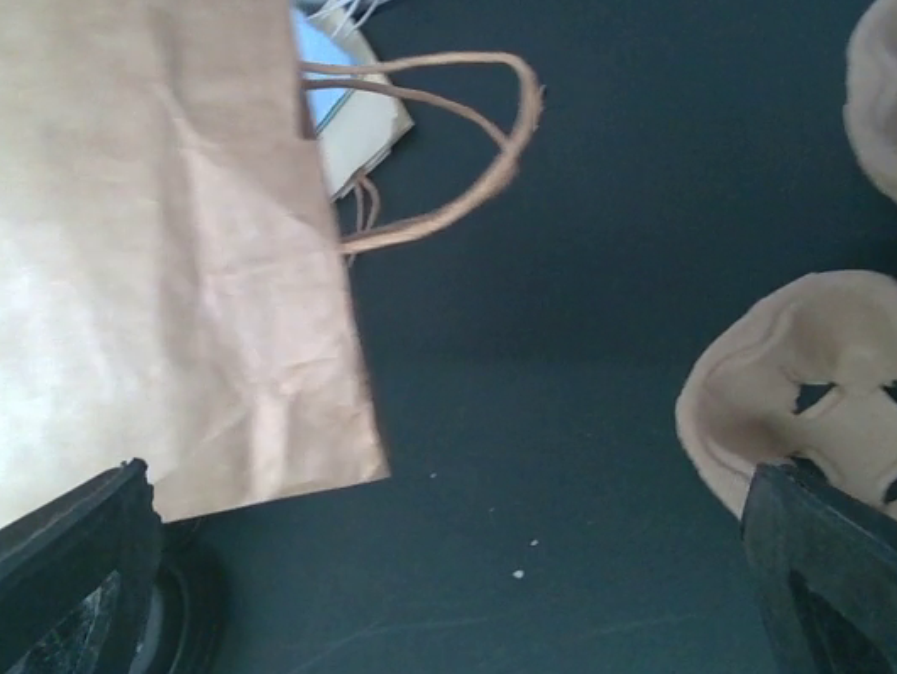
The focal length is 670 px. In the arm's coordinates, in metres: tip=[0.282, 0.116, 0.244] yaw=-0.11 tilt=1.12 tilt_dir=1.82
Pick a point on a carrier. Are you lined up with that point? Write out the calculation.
Carrier: at (845, 386)
Where the gripper would land if lowered straight down: (805, 610)
Gap right in the image ≈ 0.038 m
Gap up in the image ≈ 0.083 m
Image right, in the arm's axes = (cos(yaw), sin(yaw)) = (cos(-0.11), sin(-0.11)) = (0.994, -0.110)
Image up, in the arm's axes = (-sin(yaw), cos(yaw)) = (0.110, 0.994)
Move = gap right * image right + gap up * image up = 0.038 * (0.994, -0.110) + 0.083 * (0.110, 0.994) = (0.047, 0.078) m
New position = tip + move = (0.282, 0.116) + (0.047, 0.078) = (0.329, 0.194) m
Distance to move = sqrt(0.047^2 + 0.078^2) = 0.091 m
Lined up (within 0.02 m)? 0.091 >= 0.02, so no
